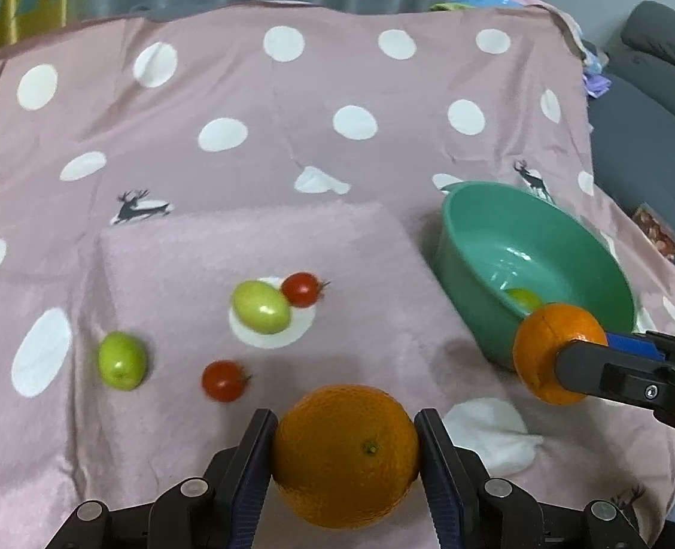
real distance the pink dotted cloth @ x=171, y=152 to the orange @ x=344, y=452: 46.9 centimetres
shallower of the spot at pixel x=450, y=384 and the orange @ x=344, y=452: The orange @ x=344, y=452
distance from camera to the pink dotted cloth @ x=171, y=152: 44.0 centimetres
farther from viewpoint the spot at pixel x=453, y=324 vs the spot at pixel x=401, y=183: The spot at pixel x=401, y=183
more distant: the spot at pixel x=69, y=319 or the spot at pixel x=482, y=524: The spot at pixel x=69, y=319
estimated depth of the spot at pixel x=58, y=162: 39.5 centimetres
